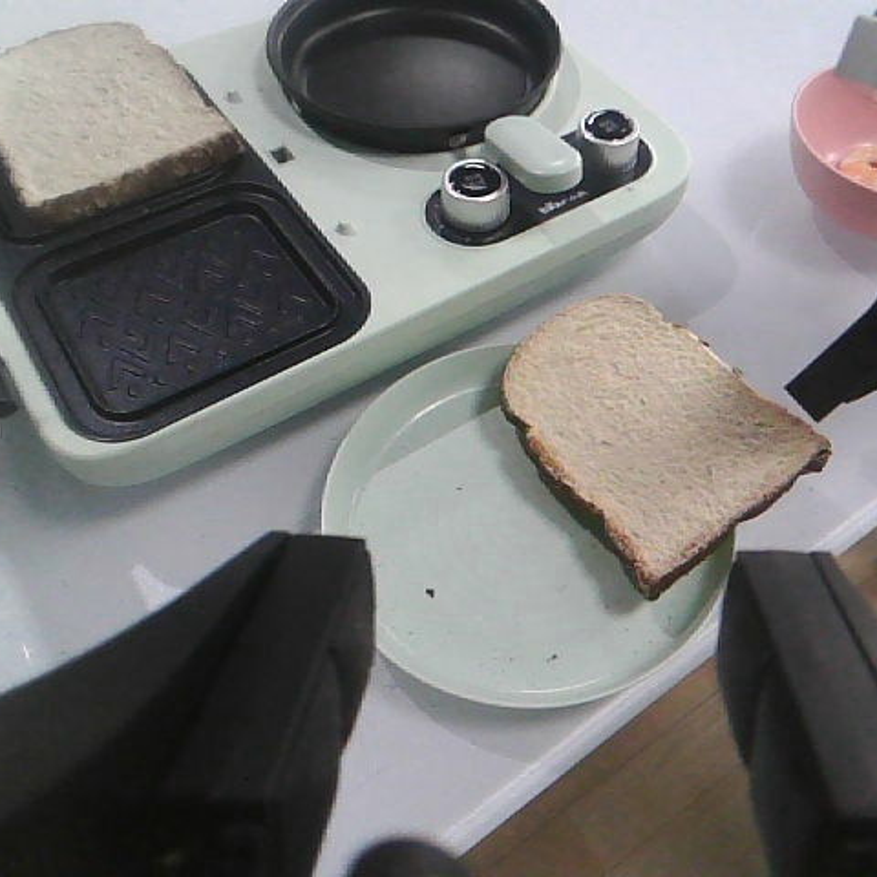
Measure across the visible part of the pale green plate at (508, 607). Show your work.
Actual size: about 17.6 cm
Opposite edges: (356, 423), (647, 673)
Size in the image = sqrt((647 - 356)^2 + (673 - 423)^2) = 384 px
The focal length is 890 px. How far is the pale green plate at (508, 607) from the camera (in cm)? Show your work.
Depth = focal length * actual size / size in the image = 890 * 17.6 / 384 = 40.8 cm
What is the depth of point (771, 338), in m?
0.498
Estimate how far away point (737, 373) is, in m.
0.427
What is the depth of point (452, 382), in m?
0.454
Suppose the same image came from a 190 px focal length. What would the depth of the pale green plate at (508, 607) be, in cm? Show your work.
Depth = focal length * actual size / size in the image = 190 * 17.6 / 384 = 8.7 cm
